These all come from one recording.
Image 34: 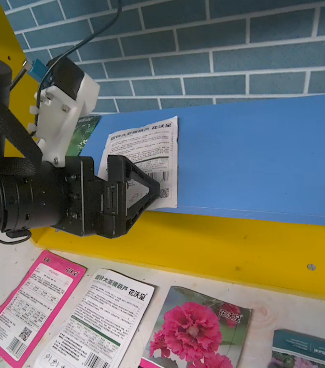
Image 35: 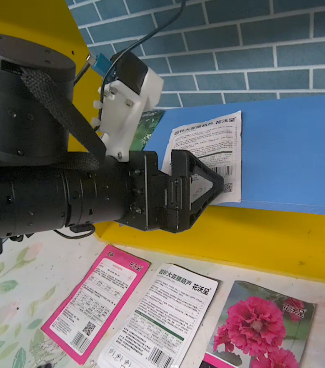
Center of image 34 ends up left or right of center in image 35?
right
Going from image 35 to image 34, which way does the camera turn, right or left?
right
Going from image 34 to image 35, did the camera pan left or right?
left
